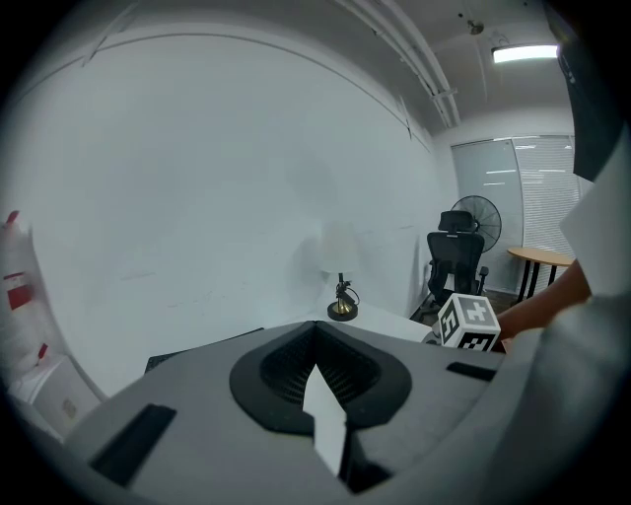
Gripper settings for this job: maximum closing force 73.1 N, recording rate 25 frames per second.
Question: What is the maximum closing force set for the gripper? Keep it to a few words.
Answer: 73.1 N

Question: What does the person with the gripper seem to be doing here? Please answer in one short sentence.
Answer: Someone seems to be using a gripper fitted with a marker cube near a table with a small lamp.

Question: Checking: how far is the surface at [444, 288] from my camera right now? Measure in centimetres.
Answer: 114.0 cm

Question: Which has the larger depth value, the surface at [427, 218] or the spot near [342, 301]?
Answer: the surface at [427, 218]

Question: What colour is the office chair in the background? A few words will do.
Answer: Mostly black.

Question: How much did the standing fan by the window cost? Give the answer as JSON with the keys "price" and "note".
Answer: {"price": null, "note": "The photo can't show what the fan cost."}

